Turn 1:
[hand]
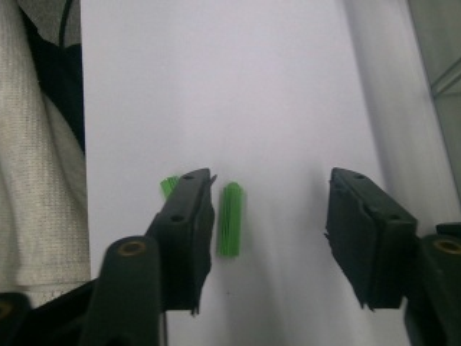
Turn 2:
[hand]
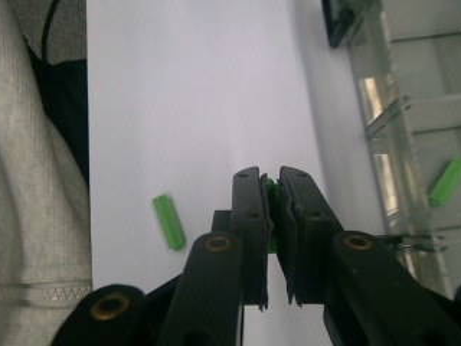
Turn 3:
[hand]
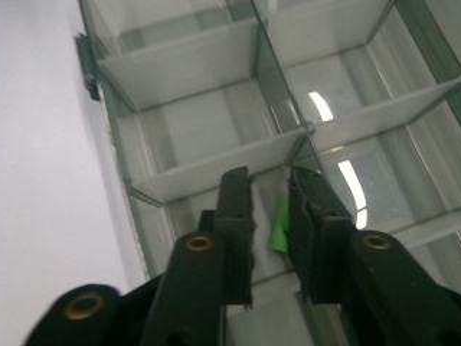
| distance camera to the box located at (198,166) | 108 millimetres |
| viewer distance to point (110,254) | 141 millimetres |
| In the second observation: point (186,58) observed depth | 160 millimetres |
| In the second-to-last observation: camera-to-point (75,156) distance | 228 millimetres |
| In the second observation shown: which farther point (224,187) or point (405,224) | point (224,187) |
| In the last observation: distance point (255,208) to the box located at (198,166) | 45 millimetres |
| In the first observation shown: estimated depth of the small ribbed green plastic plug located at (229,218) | 110 millimetres |
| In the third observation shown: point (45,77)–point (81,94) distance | 22 millimetres |
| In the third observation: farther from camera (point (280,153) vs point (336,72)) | point (336,72) |
